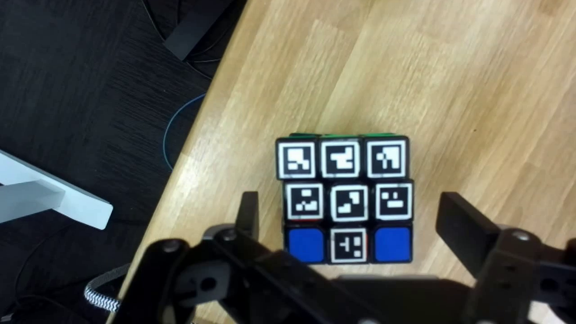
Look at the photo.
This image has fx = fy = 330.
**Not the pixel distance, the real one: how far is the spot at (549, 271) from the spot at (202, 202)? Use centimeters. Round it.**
Roughly 17 centimeters in a straight line.

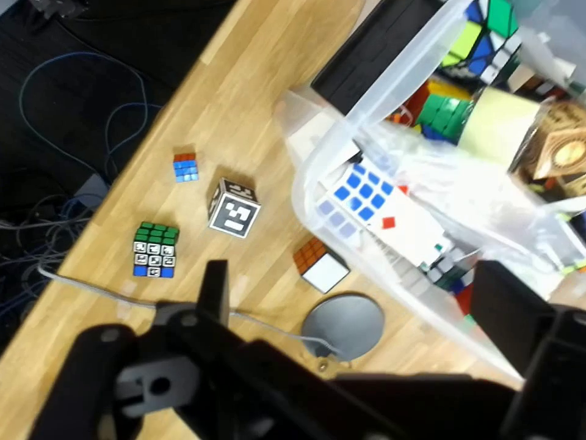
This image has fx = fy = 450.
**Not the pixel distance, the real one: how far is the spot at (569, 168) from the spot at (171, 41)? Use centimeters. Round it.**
Roughly 102 centimeters in a straight line.

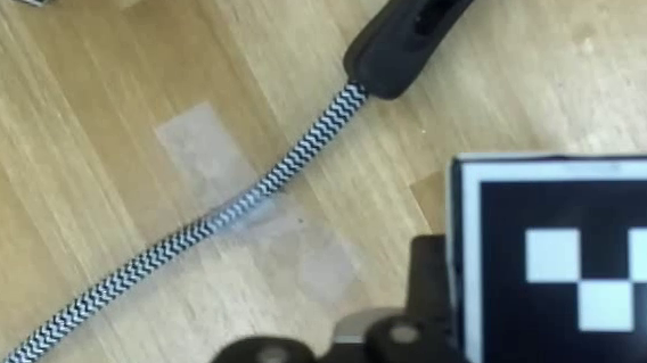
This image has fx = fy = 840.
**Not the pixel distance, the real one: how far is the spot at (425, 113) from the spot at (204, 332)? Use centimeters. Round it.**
Roughly 9 centimeters in a straight line.

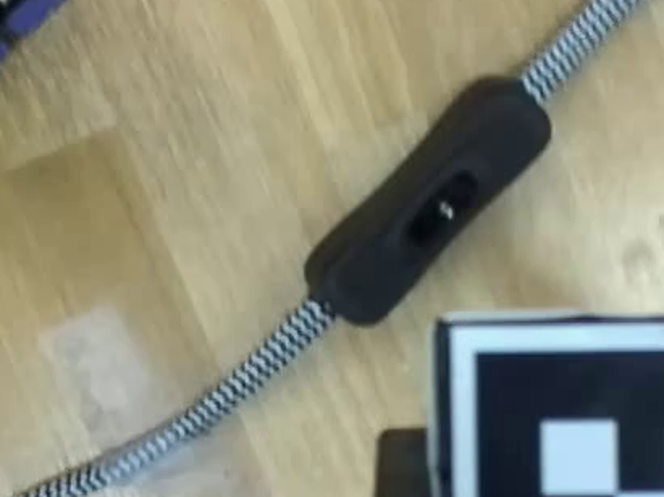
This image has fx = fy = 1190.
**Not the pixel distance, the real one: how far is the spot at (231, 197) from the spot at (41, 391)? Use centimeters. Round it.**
Roughly 6 centimeters in a straight line.

